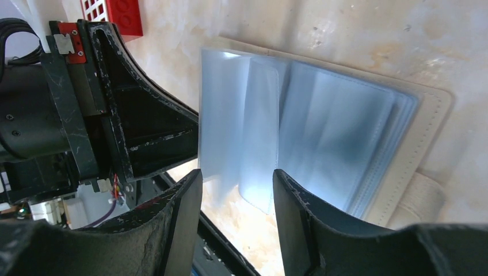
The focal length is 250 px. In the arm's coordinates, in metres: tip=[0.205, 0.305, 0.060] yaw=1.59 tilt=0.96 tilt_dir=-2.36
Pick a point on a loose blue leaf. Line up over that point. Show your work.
Loose blue leaf: pixel (259, 132)
Going straight down, the gripper lands at: (258, 166)
Error right in the image ≈ 0.002 m
Error up in the image ≈ 0.024 m
Image right, in the arm's axes = (cos(yaw), sin(yaw)) = (cos(1.59), sin(1.59)) = (-0.019, 1.000)
Image up, in the arm's axes = (-sin(yaw), cos(yaw)) = (-1.000, -0.019)
Move = error right × image right + error up × image up = 0.002 × (-0.019, 1.000) + 0.024 × (-1.000, -0.019) = (-0.024, 0.002) m
New position = tip + move = (0.205, 0.305) + (-0.024, 0.002) = (0.181, 0.307) m
Distance to move = √((-0.024)² + 0.002²) = 0.024 m
Lined up to begin with (within 0.02 m)? 0.024 ≥ 0.02, so no
